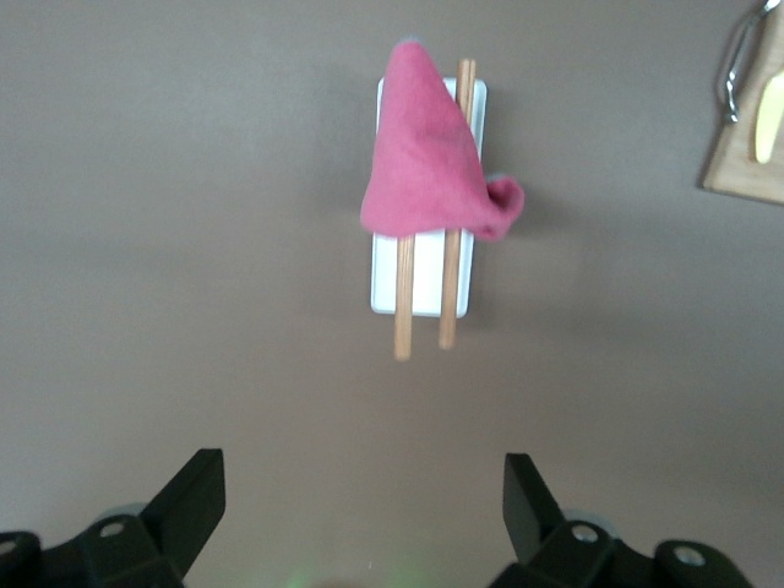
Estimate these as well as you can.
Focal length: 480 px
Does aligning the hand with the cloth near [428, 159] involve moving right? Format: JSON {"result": true}
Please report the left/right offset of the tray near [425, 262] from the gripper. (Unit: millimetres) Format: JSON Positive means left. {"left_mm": -41}
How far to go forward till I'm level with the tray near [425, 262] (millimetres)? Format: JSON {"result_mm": 351}
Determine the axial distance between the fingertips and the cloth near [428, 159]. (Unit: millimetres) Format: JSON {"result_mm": 192}
